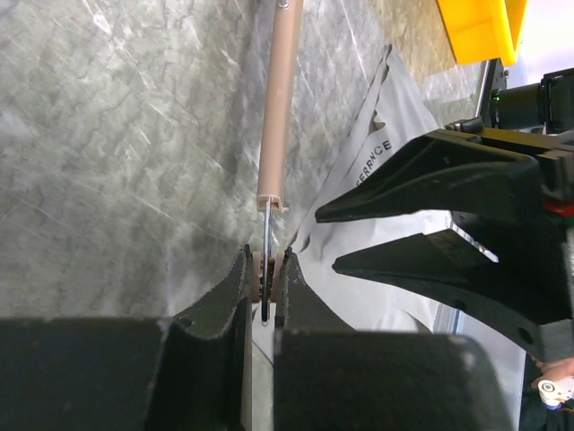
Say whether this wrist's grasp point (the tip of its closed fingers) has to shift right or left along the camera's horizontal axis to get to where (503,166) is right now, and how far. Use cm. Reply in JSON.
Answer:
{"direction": "right", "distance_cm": 8.0}

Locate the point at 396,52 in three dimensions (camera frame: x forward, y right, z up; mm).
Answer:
(318, 101, 151)

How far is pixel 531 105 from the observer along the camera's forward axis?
1.602 ft

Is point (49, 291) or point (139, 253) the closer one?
point (49, 291)

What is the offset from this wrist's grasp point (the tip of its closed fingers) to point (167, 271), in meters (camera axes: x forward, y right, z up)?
(0.011, -0.048, -0.007)

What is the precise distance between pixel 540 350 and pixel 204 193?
0.518ft

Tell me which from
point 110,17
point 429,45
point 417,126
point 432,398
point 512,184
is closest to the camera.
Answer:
point 432,398

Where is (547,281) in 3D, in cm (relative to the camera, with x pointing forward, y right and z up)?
(13.7, 10.3, -2.5)

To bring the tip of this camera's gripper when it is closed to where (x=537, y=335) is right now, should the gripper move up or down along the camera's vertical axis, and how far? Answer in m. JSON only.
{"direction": "down", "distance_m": 0.027}

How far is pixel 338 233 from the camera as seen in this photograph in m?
0.254

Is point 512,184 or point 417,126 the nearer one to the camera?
point 512,184

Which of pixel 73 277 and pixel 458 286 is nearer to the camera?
pixel 73 277

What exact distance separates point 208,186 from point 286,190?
0.185ft

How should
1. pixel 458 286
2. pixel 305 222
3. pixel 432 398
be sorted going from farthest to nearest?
pixel 305 222
pixel 458 286
pixel 432 398

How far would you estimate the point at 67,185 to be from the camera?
0.131 metres

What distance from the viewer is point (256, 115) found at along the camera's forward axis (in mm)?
199

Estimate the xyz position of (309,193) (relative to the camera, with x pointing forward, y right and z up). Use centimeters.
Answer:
(23.3, 1.6, 1.6)

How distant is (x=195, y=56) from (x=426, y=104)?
11.08 inches

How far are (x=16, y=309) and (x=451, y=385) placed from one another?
0.462 feet

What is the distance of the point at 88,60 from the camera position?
5.35 inches

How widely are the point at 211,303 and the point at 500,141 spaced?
0.466 feet

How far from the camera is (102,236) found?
0.140 m

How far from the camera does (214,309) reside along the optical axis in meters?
0.085

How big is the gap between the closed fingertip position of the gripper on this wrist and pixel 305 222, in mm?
83

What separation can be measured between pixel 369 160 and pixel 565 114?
355mm

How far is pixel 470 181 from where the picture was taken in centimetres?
13.2

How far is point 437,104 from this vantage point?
1.289 feet
